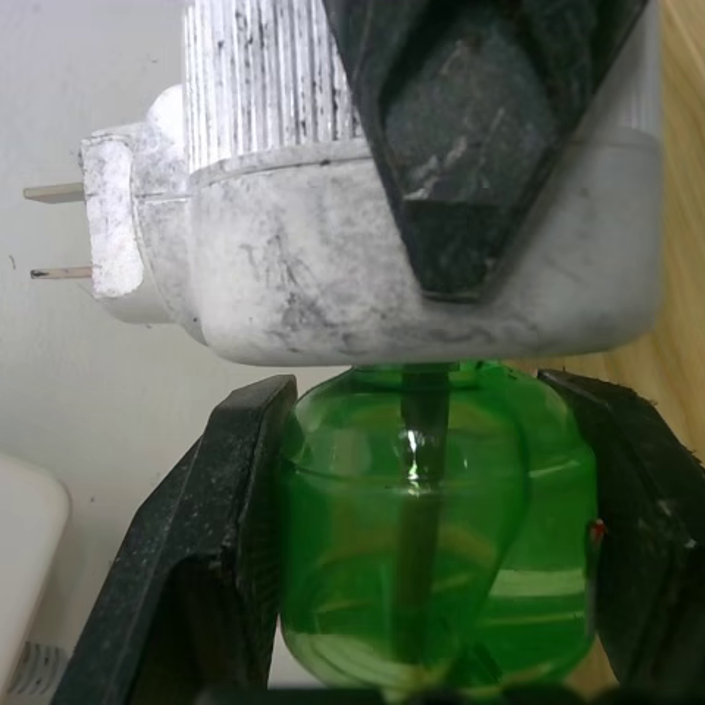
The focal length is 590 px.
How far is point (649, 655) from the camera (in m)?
0.06
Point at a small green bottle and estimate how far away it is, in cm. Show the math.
Pixel: (439, 481)
Edge pixels: (285, 529), (588, 529)
Size in the image = 588 − 285 = 303 px
True size ≈ 3.6 cm
Depth = focal length × true size ÷ size in the image = 590 × 3.6 ÷ 303 = 7.0 cm
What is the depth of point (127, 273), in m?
0.08
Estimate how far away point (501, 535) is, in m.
0.07
